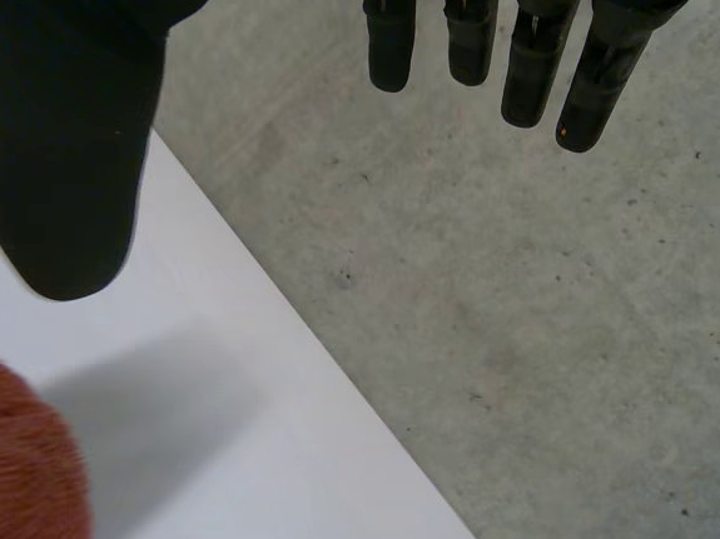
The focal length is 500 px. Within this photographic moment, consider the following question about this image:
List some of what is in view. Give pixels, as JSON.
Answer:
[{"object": "towel", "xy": [20, 477]}]

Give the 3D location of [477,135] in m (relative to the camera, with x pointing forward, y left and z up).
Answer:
(0.532, -0.129, 0.146)

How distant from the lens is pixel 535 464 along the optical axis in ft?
1.837

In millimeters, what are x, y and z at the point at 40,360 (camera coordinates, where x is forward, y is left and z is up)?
(289, 185, -53)

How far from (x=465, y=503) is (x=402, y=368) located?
178 mm

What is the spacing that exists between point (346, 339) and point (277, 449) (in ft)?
0.656

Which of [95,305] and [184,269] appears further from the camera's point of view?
[184,269]

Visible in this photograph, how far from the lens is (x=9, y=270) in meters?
0.310

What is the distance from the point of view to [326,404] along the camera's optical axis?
51.9cm

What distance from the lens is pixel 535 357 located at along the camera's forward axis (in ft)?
1.790

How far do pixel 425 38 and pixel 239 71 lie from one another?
0.222 metres

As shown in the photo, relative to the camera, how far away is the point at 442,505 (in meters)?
0.574

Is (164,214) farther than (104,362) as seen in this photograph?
Yes

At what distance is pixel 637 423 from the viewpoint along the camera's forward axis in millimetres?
528

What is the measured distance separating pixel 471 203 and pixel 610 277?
16.7cm

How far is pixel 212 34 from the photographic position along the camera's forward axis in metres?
0.589

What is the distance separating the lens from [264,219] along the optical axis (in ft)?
1.974

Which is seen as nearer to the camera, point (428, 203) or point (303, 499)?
point (303, 499)
